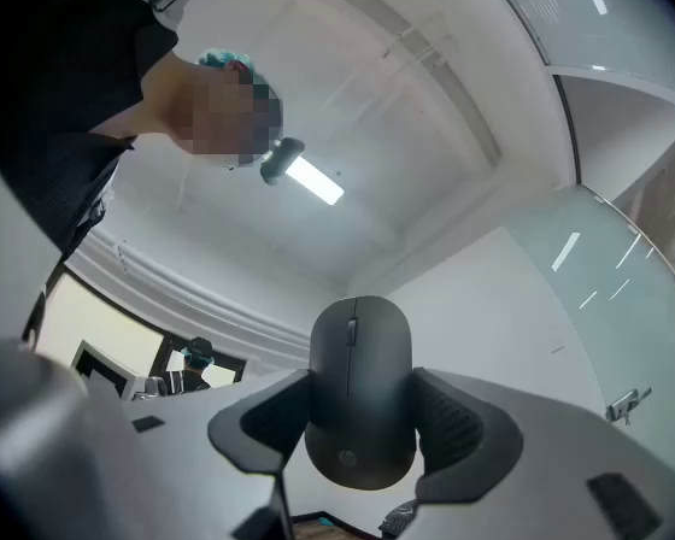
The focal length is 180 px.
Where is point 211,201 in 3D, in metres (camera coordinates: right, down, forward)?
(-1.627, -0.882, 2.093)

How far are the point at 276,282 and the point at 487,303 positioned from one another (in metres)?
2.263

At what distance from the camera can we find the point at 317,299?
8.577ft

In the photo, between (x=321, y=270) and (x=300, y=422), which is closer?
(x=300, y=422)

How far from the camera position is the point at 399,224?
7.639 ft

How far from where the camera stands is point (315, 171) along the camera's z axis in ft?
4.644

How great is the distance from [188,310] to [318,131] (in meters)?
2.192

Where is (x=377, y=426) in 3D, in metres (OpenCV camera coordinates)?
(0.020, 0.085, 0.079)

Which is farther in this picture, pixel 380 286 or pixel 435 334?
pixel 380 286

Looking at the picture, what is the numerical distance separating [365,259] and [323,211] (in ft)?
3.095

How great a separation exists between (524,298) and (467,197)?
1405 mm

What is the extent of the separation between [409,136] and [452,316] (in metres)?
1.814

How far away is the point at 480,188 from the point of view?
1642mm

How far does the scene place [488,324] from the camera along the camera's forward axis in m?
0.988

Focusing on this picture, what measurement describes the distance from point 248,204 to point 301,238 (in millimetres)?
790

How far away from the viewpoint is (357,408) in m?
0.083

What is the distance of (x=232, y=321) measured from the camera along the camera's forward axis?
5.320 feet

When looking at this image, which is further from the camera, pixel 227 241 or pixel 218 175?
pixel 227 241

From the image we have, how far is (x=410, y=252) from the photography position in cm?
212.4

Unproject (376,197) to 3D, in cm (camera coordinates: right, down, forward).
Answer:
(45.6, -88.2, 209.3)

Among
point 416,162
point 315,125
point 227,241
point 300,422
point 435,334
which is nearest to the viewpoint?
point 300,422

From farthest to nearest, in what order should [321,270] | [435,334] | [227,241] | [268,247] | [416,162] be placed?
[321,270] → [268,247] → [227,241] → [416,162] → [435,334]

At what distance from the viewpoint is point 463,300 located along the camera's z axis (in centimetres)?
123.0
